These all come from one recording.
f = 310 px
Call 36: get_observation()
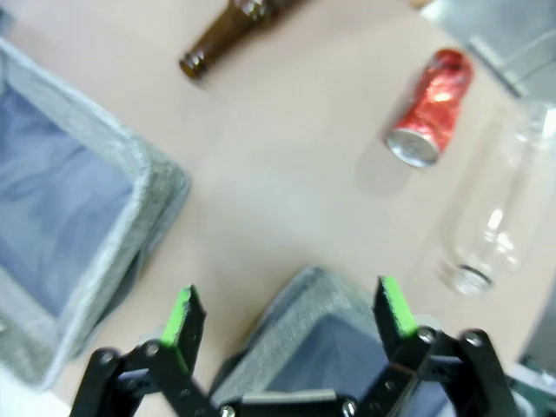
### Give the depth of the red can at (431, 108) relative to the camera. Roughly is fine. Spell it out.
two hundred forty-six millimetres

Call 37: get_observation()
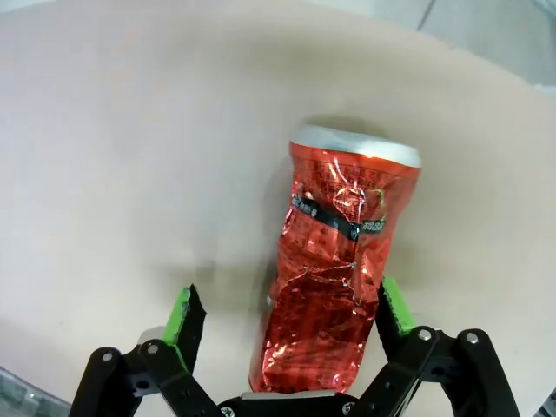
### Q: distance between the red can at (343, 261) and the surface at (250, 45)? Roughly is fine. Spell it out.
ninety-seven millimetres

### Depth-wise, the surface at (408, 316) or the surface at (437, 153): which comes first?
the surface at (408, 316)

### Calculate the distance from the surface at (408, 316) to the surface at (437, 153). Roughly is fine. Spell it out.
seventy-eight millimetres

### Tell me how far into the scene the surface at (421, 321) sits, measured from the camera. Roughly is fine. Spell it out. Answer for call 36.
one hundred three millimetres

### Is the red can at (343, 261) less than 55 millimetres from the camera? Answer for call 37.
no

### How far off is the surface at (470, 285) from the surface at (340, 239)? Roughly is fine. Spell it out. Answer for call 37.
one hundred ten millimetres

